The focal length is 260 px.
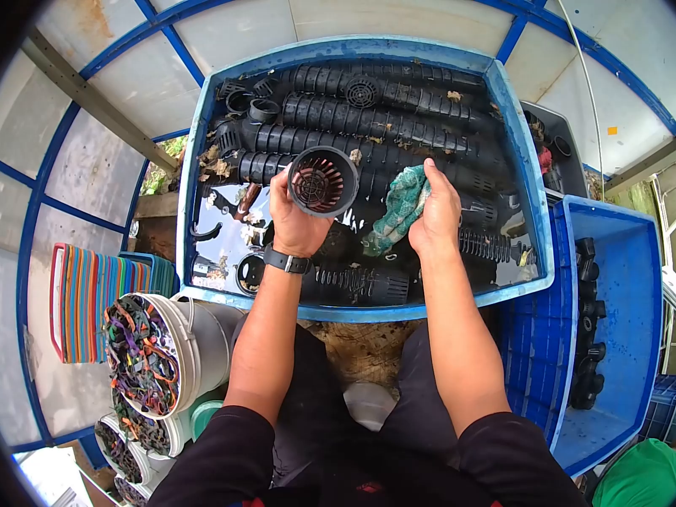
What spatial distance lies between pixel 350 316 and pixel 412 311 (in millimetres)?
108

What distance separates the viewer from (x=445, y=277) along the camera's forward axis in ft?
1.00

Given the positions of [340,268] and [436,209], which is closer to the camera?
[436,209]

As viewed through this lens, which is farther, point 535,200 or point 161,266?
point 161,266

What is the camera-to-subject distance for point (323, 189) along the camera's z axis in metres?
0.35

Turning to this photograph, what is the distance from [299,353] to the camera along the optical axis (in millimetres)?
401

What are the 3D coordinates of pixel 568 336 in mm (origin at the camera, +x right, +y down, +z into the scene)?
(495, 181, 371)

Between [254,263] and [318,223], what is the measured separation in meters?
0.18

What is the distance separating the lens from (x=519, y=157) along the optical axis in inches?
18.02

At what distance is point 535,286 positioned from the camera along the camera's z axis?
0.40 m

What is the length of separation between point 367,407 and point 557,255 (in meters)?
0.62

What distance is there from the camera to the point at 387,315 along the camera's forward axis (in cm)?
43.0

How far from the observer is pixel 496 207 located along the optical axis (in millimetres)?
462

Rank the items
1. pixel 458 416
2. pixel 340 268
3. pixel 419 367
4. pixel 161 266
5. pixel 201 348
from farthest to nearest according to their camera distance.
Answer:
pixel 161 266 → pixel 201 348 → pixel 340 268 → pixel 419 367 → pixel 458 416

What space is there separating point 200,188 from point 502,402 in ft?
2.29

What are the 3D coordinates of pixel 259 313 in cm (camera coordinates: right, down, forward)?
(-10.6, 7.9, 33.1)

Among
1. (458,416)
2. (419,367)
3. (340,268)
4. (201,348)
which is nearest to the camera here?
(458,416)

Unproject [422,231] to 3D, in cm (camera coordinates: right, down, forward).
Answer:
(11.1, -3.0, 32.8)

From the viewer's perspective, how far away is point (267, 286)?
33.7cm

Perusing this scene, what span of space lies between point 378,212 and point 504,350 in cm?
62.3

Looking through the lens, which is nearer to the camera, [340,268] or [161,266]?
[340,268]

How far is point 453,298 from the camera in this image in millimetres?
300

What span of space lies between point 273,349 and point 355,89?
0.49 metres
